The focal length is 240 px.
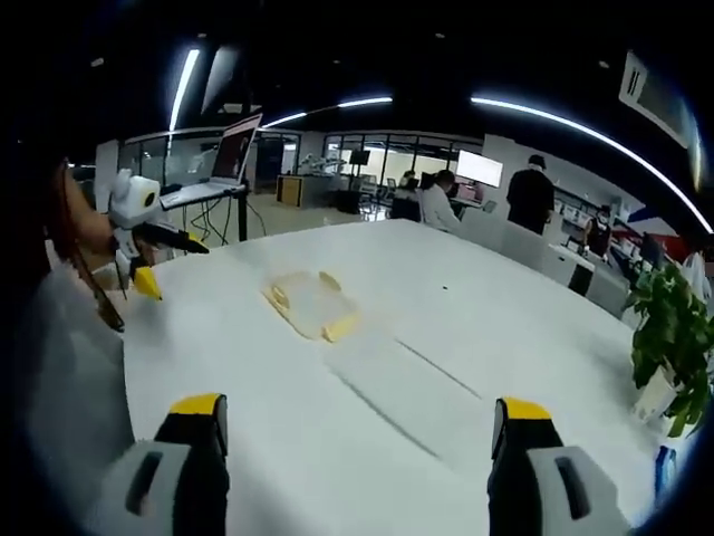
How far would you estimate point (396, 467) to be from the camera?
0.17m

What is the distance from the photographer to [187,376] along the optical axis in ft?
0.68

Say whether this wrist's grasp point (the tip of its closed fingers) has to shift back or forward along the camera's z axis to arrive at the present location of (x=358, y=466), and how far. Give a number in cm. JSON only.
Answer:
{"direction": "forward", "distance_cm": 3.6}

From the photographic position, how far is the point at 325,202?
5.19 metres

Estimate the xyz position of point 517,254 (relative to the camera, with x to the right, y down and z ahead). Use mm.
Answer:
(697, -149, 858)

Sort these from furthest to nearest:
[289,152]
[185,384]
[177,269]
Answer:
[289,152], [177,269], [185,384]

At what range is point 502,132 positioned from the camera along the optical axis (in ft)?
10.77

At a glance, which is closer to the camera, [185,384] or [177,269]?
[185,384]

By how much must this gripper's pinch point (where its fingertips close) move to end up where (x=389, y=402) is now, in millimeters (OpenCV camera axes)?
(23, 69, 105)

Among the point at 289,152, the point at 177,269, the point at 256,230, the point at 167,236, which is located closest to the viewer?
the point at 167,236

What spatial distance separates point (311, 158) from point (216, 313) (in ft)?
19.21

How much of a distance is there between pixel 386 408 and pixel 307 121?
6852 mm

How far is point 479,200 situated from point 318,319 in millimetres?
2911

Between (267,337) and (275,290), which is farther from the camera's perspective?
(275,290)

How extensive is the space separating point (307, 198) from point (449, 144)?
3.45 m

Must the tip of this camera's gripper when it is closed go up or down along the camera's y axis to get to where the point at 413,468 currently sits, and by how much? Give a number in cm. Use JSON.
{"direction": "down", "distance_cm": 10.9}

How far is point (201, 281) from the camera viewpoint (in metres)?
0.39

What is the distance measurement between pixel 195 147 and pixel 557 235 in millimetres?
7199

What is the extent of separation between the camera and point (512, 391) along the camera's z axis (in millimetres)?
250

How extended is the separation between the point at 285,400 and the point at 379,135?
618.2cm

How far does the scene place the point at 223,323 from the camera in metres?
0.30

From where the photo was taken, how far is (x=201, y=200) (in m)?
0.53

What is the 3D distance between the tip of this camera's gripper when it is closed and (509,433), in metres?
0.08

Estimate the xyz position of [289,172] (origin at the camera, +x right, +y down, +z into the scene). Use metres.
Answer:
(-1.858, -3.107, 5.602)

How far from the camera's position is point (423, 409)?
227 millimetres

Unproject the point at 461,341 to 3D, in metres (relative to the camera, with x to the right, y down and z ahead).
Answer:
(0.162, 0.084, 0.340)

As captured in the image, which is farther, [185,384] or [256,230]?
[256,230]
